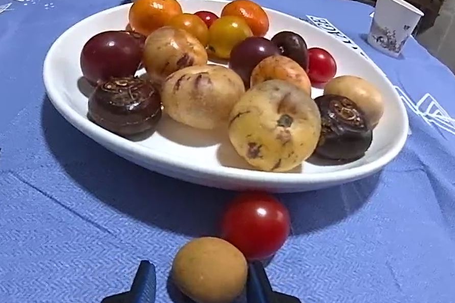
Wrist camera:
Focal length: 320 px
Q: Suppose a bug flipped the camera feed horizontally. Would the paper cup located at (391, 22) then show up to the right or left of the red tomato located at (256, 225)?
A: left
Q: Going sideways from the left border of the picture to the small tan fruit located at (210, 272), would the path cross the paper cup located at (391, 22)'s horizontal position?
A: no
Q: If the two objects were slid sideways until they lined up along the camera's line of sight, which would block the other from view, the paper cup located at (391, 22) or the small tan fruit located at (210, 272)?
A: the small tan fruit
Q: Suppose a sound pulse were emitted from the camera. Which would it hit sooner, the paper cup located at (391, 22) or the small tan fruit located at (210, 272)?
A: the small tan fruit
